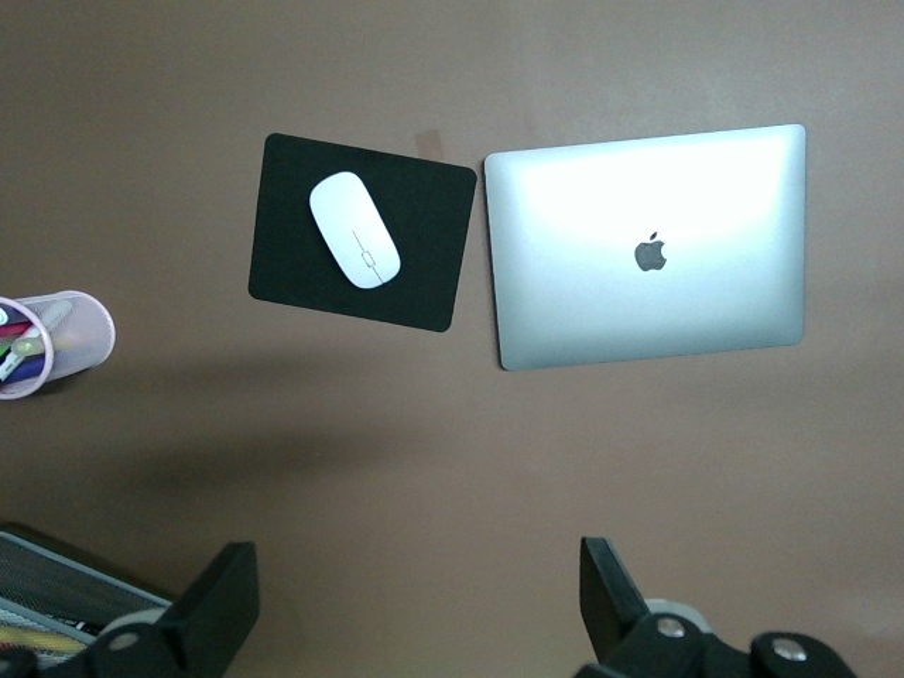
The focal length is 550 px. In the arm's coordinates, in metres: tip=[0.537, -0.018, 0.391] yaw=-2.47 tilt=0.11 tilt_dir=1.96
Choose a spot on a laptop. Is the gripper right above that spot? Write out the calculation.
Laptop: pixel (641, 247)
Going straight down, the gripper lands at: (457, 331)
Offset right in the image ≈ 0.181 m
Offset up in the image ≈ 0.080 m
Image right, in the arm's axes = (cos(yaw), sin(yaw)) = (cos(-2.47), sin(-2.47)) = (-0.783, -0.622)
Image up, in the arm's axes = (-sin(yaw), cos(yaw)) = (0.622, -0.783)
Move = offset right · image right + offset up · image up = 0.181 · (-0.783, -0.622) + 0.080 · (0.622, -0.783) = (-0.092, -0.175) m
Goal = tip + move = (0.537, -0.018) + (-0.092, -0.175) = (0.445, -0.193) m
Distance to move = √((-0.092)² + (-0.175)²) = 0.198 m
Lined up (within 0.02 m)? 0.198 ≥ 0.02, so no
